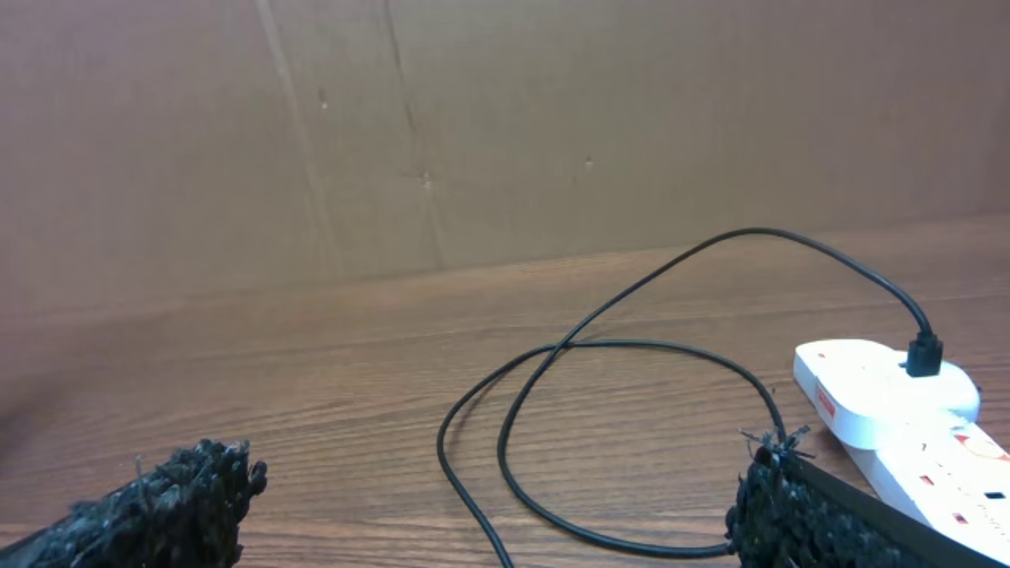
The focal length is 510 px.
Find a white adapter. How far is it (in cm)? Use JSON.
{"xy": [900, 417], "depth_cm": 26.1}
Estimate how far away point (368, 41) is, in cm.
55.8
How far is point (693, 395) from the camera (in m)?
0.371
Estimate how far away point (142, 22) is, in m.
0.575
